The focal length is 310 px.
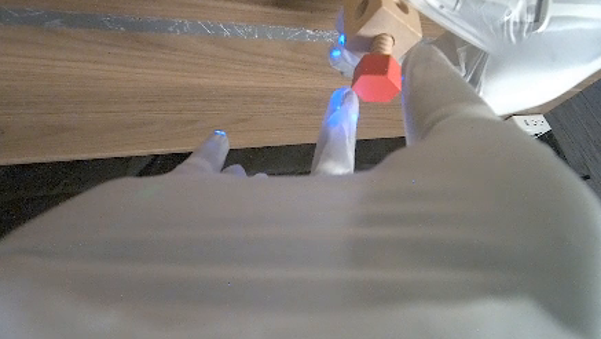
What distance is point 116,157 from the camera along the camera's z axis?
0.491 meters

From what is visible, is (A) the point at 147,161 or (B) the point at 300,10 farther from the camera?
(A) the point at 147,161

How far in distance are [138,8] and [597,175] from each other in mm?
2138

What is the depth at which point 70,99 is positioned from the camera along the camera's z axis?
0.361 m

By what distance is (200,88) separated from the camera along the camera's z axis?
0.402 m

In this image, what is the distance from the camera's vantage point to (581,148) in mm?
1653

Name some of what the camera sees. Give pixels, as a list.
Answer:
- single red-headed screw (376, 75)

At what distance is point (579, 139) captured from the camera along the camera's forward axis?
1.661 metres

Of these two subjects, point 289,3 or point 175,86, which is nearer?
point 289,3

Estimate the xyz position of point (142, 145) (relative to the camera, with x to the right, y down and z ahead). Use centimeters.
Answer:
(-25.0, -3.6, 48.2)

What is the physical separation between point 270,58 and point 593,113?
6.662ft

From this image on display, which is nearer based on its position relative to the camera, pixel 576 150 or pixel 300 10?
pixel 300 10

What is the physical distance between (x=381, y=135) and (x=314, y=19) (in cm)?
39.6

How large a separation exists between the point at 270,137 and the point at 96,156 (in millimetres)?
277

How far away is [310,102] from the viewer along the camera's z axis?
1.635 feet

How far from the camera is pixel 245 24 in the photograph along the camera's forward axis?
331 millimetres

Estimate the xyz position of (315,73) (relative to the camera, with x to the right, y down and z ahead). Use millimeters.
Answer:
(22, -129, 438)

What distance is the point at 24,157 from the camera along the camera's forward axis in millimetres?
432
